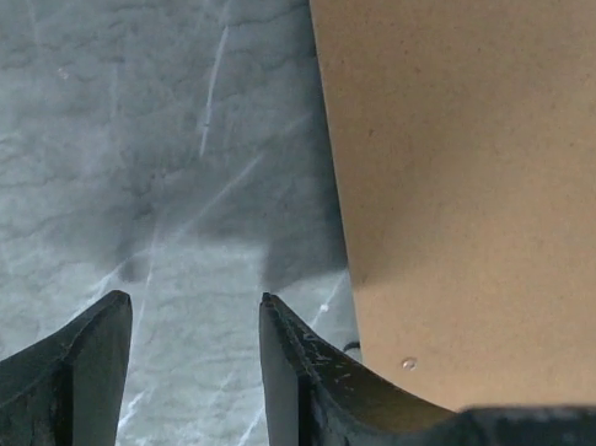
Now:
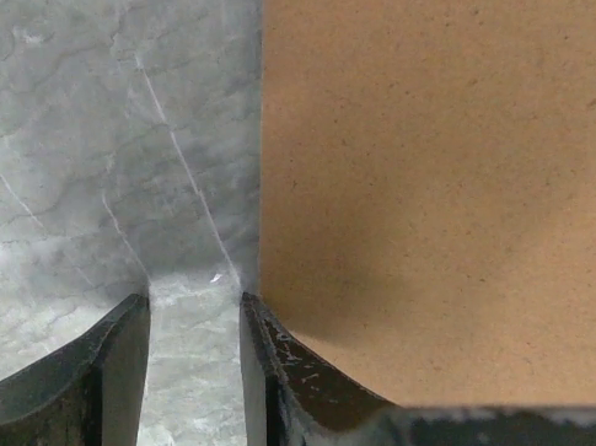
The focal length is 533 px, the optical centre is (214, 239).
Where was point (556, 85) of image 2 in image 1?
out of view
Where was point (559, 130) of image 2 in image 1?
out of view
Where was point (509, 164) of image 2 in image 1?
out of view
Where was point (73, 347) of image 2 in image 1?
on the gripper
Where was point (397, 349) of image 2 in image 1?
out of view
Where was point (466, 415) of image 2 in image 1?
on the gripper
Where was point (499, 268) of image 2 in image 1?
out of view
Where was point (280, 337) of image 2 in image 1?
on the gripper
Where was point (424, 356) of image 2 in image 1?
out of view
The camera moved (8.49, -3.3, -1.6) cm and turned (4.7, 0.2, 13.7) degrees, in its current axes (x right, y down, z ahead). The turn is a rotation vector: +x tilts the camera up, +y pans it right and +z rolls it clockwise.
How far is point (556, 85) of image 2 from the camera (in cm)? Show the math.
Same point in image 1: out of view, so can't triangulate
Depth by eye ≈ 12.5 cm
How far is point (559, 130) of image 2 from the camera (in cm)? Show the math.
Same point in image 1: out of view, so can't triangulate
Depth by eye ≈ 13.1 cm
